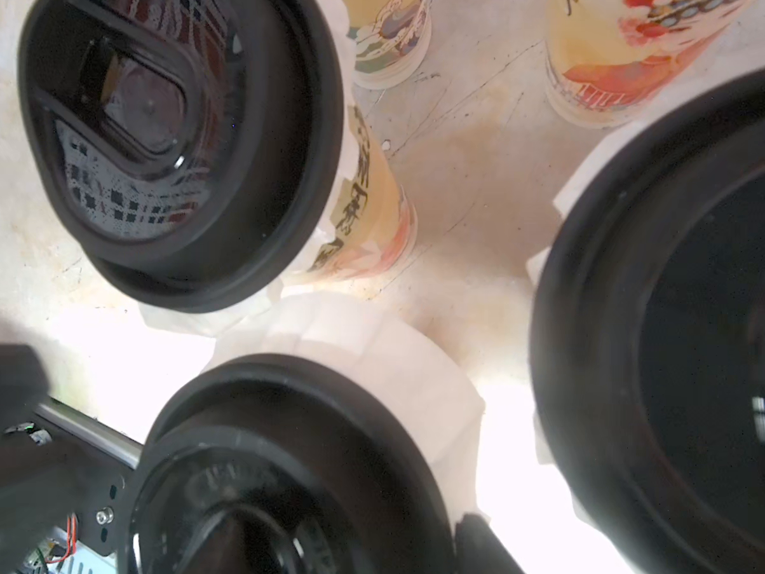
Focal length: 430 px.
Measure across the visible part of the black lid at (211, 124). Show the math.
Real span ≈ 8.2 cm
Edge pixels: (25, 124), (342, 124)
Span in pixels = 342 - 25 = 317 px
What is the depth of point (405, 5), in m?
0.213
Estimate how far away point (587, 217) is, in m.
0.082
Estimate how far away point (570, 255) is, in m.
0.083
